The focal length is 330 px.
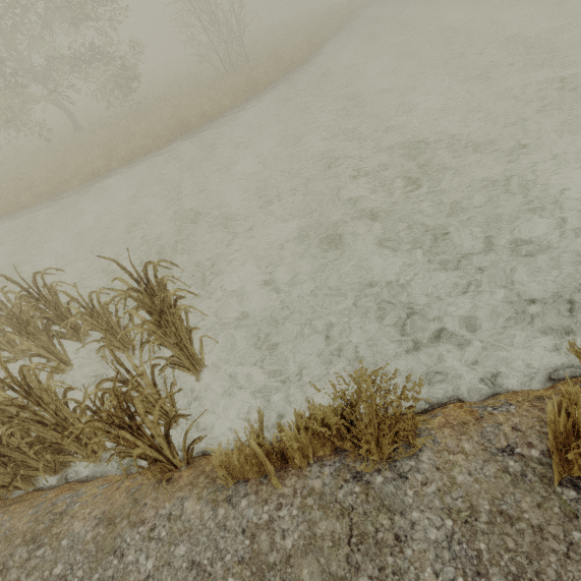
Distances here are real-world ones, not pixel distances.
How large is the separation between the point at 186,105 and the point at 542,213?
17.9 meters

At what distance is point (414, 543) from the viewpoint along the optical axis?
1989mm

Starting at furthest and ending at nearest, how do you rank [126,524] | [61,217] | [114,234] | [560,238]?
[61,217], [114,234], [560,238], [126,524]

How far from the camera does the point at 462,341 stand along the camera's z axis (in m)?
3.71

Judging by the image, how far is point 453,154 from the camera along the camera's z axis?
21.7ft

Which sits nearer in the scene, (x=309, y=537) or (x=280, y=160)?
(x=309, y=537)

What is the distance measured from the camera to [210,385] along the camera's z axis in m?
4.20

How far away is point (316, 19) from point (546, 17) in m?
22.2

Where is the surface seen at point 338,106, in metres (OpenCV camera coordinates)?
(1.57, -6.11, 10.71)

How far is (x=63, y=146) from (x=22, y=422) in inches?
798

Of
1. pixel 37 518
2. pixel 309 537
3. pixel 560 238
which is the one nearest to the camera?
pixel 309 537

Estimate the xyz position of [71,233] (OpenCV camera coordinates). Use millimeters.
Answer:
(-6447, -1689, 9299)

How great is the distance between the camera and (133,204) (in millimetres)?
9597

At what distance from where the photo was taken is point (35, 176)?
13193 mm

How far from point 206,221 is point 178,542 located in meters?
6.33

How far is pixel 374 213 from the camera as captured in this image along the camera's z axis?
232 inches

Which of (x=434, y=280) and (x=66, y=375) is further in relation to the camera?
(x=66, y=375)

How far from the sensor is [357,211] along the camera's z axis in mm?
6094

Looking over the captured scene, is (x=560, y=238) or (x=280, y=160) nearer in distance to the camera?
(x=560, y=238)

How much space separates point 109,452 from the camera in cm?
373

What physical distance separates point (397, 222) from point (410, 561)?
4.64m

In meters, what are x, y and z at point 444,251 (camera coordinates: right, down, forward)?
(2.20, -0.56, 4.76)
